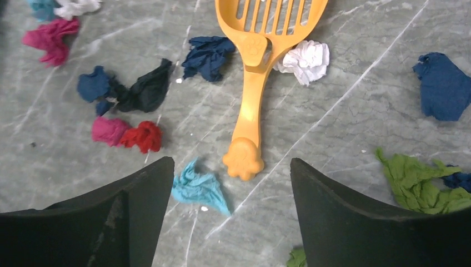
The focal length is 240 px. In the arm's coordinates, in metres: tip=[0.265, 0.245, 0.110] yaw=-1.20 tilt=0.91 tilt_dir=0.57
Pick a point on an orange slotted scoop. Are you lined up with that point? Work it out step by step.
Orange slotted scoop: pixel (242, 161)
Going straight down, the gripper lands at: (255, 153)
Error right in the image ≈ -0.013 m
Error up in the image ≈ -0.008 m
Image right, in the arm's axes = (cos(yaw), sin(yaw)) = (cos(-1.20), sin(-1.20)) = (0.362, -0.932)
Image up, in the arm's axes = (-sin(yaw), cos(yaw)) = (0.932, 0.362)
Move = error right × image right + error up × image up = -0.013 × (0.362, -0.932) + (-0.008) × (0.932, 0.362) = (-0.012, 0.009) m
New position = tip + move = (0.265, 0.245) + (-0.012, 0.009) = (0.253, 0.254) m
Length of the move = √((-0.012)² + 0.009²) = 0.015 m
Lined up (within 0.02 m)? 0.015 < 0.02, so yes
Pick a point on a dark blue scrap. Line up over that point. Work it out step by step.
Dark blue scrap: pixel (445, 86)
Going straight down, the gripper lands at: (255, 153)
Error right in the image ≈ 0.152 m
Error up in the image ≈ 0.056 m
Image right, in the arm's axes = (cos(yaw), sin(yaw)) = (cos(-1.20), sin(-1.20)) = (0.362, -0.932)
Image up, in the arm's axes = (-sin(yaw), cos(yaw)) = (0.932, 0.362)
Move = error right × image right + error up × image up = 0.152 × (0.362, -0.932) + 0.056 × (0.932, 0.362) = (0.107, -0.121) m
New position = tip + move = (0.265, 0.245) + (0.107, -0.121) = (0.372, 0.124) m
Length of the move = √(0.107² + (-0.121)²) = 0.162 m
Lined up already (within 0.02 m)? 0.162 ≥ 0.02, so no
